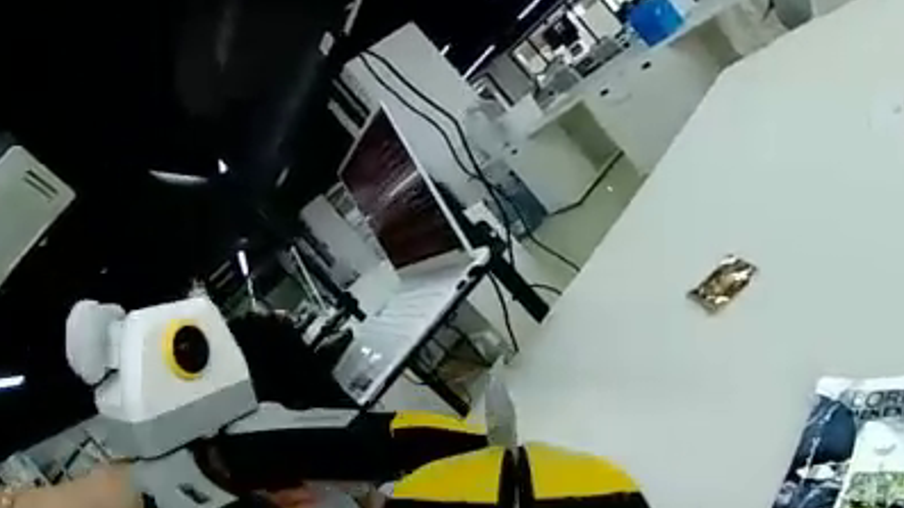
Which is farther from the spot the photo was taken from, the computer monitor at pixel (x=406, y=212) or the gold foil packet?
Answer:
The computer monitor
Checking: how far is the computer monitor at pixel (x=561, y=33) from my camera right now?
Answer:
512.9 cm
